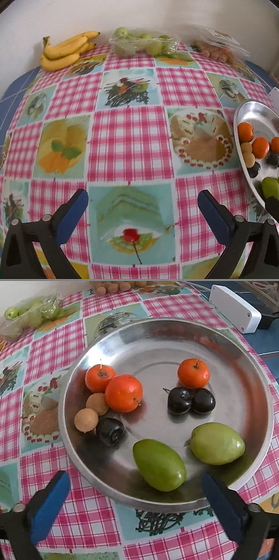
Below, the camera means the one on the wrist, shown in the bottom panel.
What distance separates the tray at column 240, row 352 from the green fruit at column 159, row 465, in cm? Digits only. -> 16.7
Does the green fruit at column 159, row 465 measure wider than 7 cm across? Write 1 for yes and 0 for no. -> 0
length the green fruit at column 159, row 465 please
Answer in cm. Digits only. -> 5.1
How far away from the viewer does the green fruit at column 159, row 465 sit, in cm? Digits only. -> 13.2
